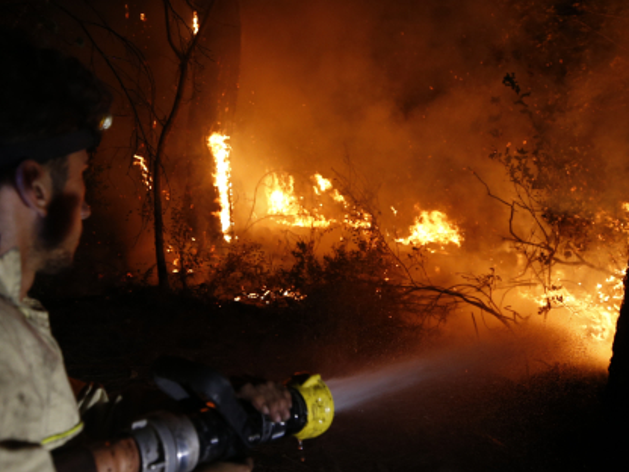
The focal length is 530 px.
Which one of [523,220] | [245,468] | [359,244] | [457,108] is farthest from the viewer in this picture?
[457,108]

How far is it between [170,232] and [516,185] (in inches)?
237

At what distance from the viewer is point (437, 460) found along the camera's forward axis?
411 cm

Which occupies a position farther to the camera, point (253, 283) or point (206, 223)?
point (206, 223)

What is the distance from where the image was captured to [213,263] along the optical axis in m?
8.85

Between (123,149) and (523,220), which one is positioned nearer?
(523,220)

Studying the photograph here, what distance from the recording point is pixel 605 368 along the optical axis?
5908 mm

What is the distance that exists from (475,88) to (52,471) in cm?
1159

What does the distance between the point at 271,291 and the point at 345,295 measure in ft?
4.56

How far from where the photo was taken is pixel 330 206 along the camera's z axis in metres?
10.6

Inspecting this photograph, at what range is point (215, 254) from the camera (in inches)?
356

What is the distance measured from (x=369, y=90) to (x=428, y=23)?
196cm

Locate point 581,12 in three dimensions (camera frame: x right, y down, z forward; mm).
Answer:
(4879, -4128, 10501)

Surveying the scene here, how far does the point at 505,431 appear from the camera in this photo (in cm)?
455

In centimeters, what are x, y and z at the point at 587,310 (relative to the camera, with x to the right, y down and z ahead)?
(373, 104, 787)

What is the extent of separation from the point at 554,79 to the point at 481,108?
1.32 metres

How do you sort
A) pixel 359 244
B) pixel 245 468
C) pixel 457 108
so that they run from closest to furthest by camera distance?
pixel 245 468
pixel 359 244
pixel 457 108

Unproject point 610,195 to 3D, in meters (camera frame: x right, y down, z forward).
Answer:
(4.47, -0.61, 8.75)

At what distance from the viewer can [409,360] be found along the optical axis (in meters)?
6.27

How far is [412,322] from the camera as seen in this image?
7062 mm

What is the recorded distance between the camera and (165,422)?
171 cm

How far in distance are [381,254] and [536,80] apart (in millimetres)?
5670

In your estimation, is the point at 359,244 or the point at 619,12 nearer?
the point at 359,244
